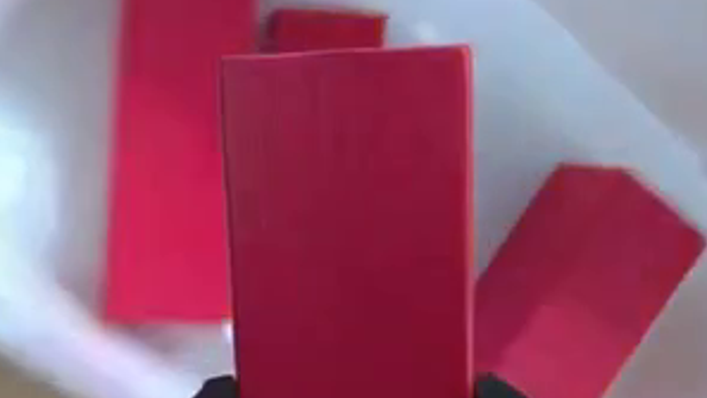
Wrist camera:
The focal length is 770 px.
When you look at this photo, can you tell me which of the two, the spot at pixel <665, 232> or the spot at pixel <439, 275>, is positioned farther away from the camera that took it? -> The spot at pixel <665, 232>
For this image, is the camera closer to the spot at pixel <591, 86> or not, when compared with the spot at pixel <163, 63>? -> No
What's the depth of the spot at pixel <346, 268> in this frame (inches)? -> About 4 inches
